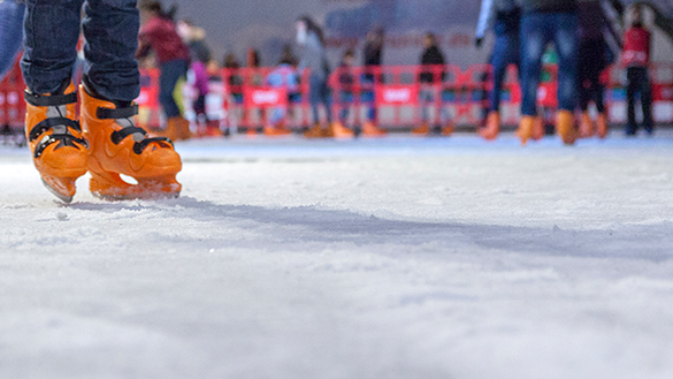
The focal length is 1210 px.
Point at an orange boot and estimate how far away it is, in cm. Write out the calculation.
Pixel: (56, 141)
Opposite edges: (47, 95), (67, 202)
Size in pixels = sqrt((67 - 47)**2 + (202 - 95)**2) = 109 px
Real size ~ 26.5 cm
Distance from the camera = focal length * real size / size in pixels = 1210 * 26.5 / 109 = 294.2 cm
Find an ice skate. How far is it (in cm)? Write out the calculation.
Pixel: (125, 152)
Opposite edges: (79, 92), (165, 197)
Size in pixels = sqrt((165 - 79)**2 + (197 - 92)**2) = 136 px
Real size ~ 33.6 cm
Distance from the camera = focal length * real size / size in pixels = 1210 * 33.6 / 136 = 298.9 cm
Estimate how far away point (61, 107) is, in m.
3.017
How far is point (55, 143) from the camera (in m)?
2.938
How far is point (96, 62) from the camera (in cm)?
306.2
